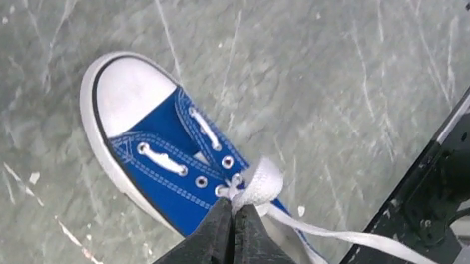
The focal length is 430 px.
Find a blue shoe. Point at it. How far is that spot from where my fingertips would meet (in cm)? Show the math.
Where the fingertips would meet: at (236, 206), depth ≈ 14.9 cm
Blue shoe: at (172, 162), depth ≈ 33.0 cm
Forward = object depth - fingertip depth = 33.0 - 14.9 = 18.1 cm
Right of the fingertips ≈ -5.7 cm
Down from the fingertips ≈ -1.2 cm
Total distance = sqrt(forward^2 + right^2 + down^2) = sqrt(18.1^2 + (-5.7)^2 + (-1.2)^2) = 19.0 cm
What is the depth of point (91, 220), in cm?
33.6
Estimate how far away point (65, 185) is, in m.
0.330
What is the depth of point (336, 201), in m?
0.460
